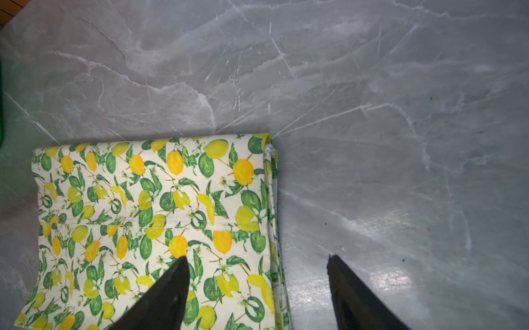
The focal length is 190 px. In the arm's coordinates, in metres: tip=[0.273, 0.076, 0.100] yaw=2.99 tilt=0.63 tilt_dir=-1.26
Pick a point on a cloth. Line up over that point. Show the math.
Cloth: at (142, 203)
Spot straight below the gripper: (289, 225)
Error right in the picture ≈ -0.178 m
Error up in the picture ≈ 0.014 m
Picture right, in the arm's axes = (cos(yaw), sin(yaw)) = (cos(2.99), sin(2.99)) = (-0.989, 0.151)
Picture up, in the arm's axes = (-sin(yaw), cos(yaw)) = (-0.151, -0.989)
Move = error right × picture right + error up × picture up = -0.178 × (-0.989, 0.151) + 0.014 × (-0.151, -0.989) = (0.174, -0.041) m
Target = tip + move = (0.273, 0.076) + (0.174, -0.041) = (0.447, 0.035) m
Distance to move = √(0.174² + (-0.041)²) = 0.179 m
Lined up to begin with (within 0.02 m)? 0.179 ≥ 0.02, so no
